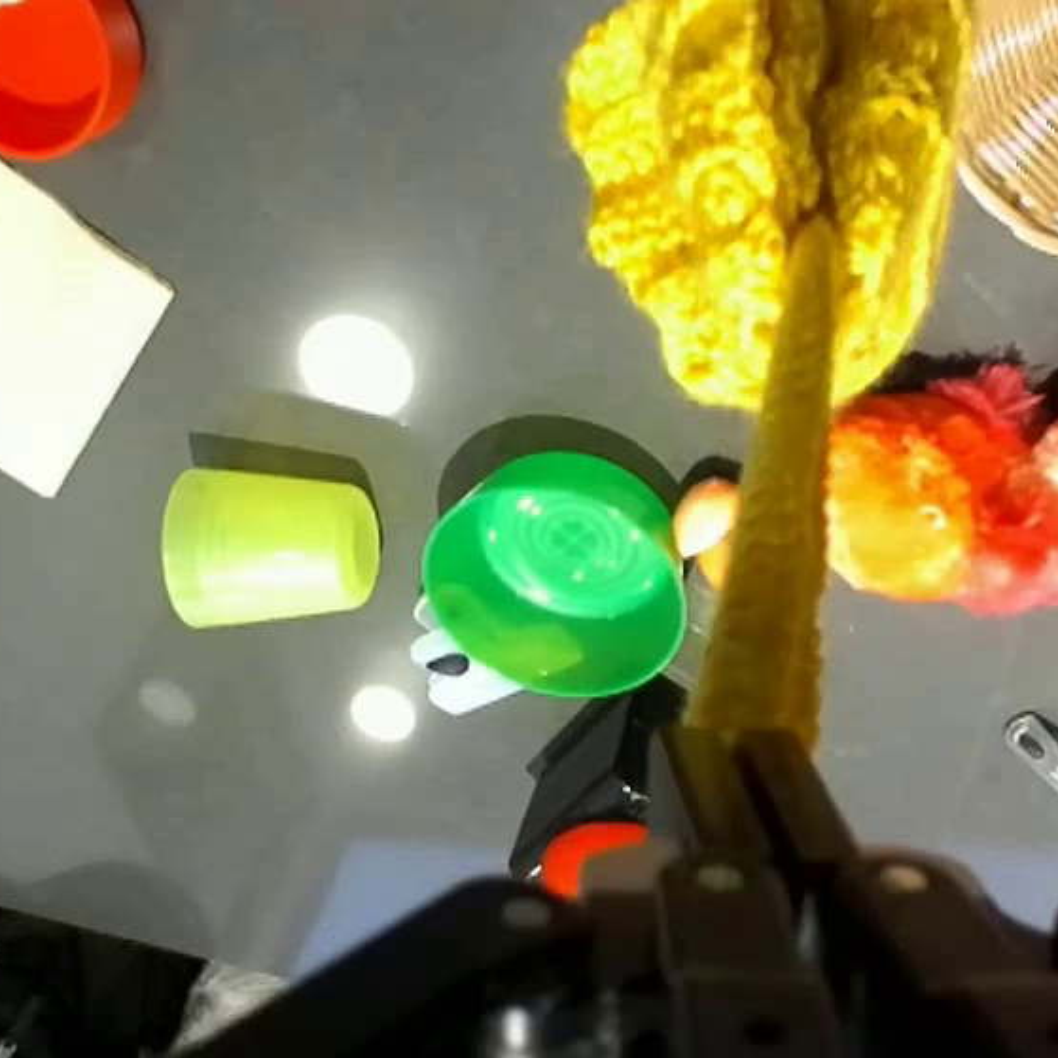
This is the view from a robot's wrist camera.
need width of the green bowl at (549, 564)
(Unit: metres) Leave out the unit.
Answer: 0.115
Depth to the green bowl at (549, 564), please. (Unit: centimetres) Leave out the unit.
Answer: 65.0
